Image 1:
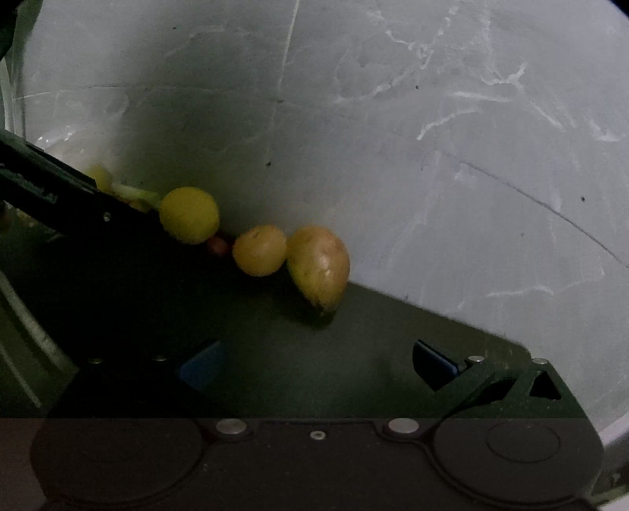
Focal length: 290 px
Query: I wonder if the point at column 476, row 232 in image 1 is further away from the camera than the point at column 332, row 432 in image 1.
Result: yes
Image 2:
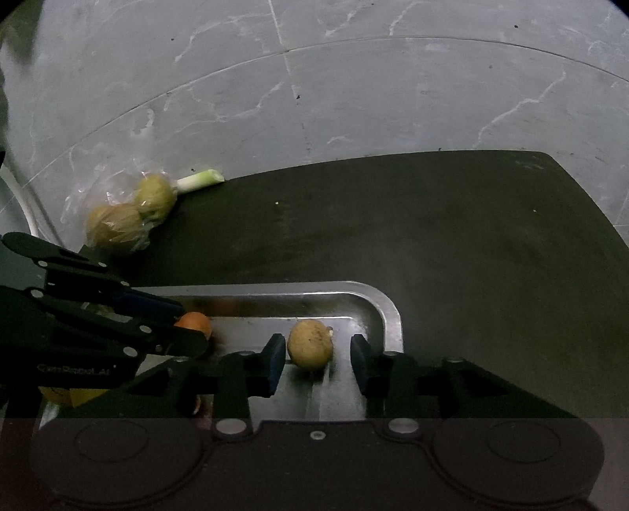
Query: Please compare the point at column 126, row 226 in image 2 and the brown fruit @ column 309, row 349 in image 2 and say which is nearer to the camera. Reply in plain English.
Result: It looks like the brown fruit @ column 309, row 349 in image 2 is nearer.
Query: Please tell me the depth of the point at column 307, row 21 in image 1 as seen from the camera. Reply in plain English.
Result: That's 159 millimeters.
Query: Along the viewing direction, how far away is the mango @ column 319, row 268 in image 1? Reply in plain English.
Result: 218 millimeters, roughly.
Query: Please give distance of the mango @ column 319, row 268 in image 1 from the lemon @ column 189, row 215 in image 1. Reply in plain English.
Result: 114 millimeters or so.
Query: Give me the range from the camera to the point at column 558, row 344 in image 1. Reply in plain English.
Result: About 250 millimeters.
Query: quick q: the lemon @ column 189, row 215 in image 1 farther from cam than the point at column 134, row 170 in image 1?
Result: no
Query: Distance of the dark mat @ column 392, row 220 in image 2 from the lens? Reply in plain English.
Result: It's about 249 millimeters away.
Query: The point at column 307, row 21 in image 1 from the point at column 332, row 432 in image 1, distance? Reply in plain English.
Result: Around 242 millimeters.
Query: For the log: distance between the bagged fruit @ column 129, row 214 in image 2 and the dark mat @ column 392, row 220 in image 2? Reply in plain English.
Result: Around 290 millimeters, point to point.
